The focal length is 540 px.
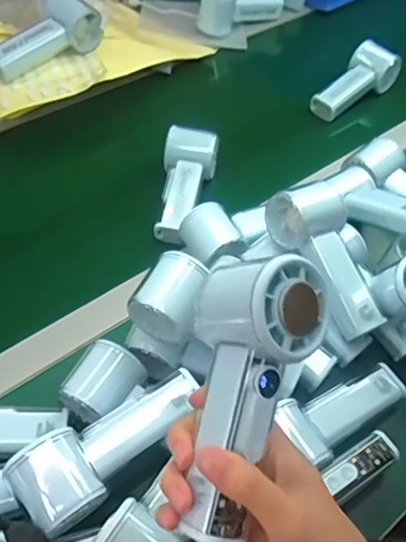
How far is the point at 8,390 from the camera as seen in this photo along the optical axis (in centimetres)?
46.4

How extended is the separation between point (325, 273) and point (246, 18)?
1.986 ft

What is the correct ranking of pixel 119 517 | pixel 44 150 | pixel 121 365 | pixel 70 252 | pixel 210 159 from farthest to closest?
pixel 70 252 → pixel 44 150 → pixel 210 159 → pixel 121 365 → pixel 119 517

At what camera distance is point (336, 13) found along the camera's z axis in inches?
40.45

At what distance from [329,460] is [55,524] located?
211 mm

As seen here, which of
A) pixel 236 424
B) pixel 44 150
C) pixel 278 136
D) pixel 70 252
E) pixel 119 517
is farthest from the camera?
pixel 278 136

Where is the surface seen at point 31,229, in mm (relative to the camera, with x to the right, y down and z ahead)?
(-286, -69, 913)

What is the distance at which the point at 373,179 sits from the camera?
0.61 meters

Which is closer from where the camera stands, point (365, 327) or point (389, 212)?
point (365, 327)

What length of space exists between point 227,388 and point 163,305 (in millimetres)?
145

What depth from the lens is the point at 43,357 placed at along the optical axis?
475 mm

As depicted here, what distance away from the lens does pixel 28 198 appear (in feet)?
2.93

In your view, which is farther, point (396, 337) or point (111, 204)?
point (111, 204)

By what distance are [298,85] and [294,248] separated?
2.258ft

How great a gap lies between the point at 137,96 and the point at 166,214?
32.7 centimetres

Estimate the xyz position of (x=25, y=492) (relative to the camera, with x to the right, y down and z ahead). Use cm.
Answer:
(-12.3, 15.4, 37.2)

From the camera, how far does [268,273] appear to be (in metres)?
0.28

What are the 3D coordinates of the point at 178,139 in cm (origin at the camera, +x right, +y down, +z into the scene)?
(-2.9, -15.8, 65.5)

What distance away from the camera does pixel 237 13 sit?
904 millimetres

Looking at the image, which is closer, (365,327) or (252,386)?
(252,386)

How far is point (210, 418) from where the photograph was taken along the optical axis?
29.2 cm

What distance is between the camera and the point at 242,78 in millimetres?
1082

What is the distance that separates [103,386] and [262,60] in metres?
0.82
